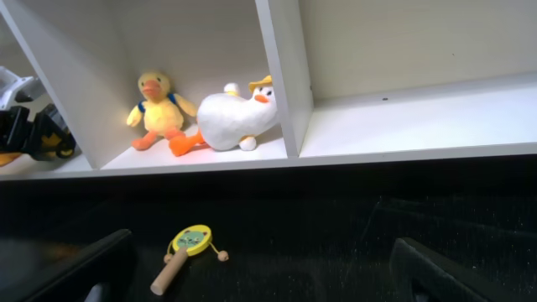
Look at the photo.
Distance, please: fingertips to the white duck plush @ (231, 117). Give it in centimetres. Measured at the fingertips, my distance to the white duck plush @ (231, 117) is 25.8 cm.
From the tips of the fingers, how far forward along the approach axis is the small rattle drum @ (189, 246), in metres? Along the tool axis, the small rattle drum @ (189, 246) sits beyond the tool tip by 0.167 m.
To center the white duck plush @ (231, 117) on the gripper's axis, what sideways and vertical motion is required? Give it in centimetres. The sideways and vertical offset from the gripper's axis to the white duck plush @ (231, 117) is 5.0 cm to the left and 4.9 cm down.
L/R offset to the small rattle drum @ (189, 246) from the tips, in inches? The lateral move that lines the hand up with the small rattle drum @ (189, 246) is 3.9 in to the left.
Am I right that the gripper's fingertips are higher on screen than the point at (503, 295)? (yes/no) Yes.
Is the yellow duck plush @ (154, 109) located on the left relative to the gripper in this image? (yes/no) Yes.
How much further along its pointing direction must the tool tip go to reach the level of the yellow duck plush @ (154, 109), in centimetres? Counting only the direction the gripper points, the yellow duck plush @ (154, 109) is ahead of the jaw tips by 35.2 cm.
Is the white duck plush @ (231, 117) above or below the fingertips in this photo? The white duck plush @ (231, 117) appears above the fingertips in the photo.
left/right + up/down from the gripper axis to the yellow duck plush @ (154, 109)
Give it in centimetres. Aligning the claw with the yellow duck plush @ (154, 109) in the gripper frame takes 19.0 cm to the left and 7.5 cm down.
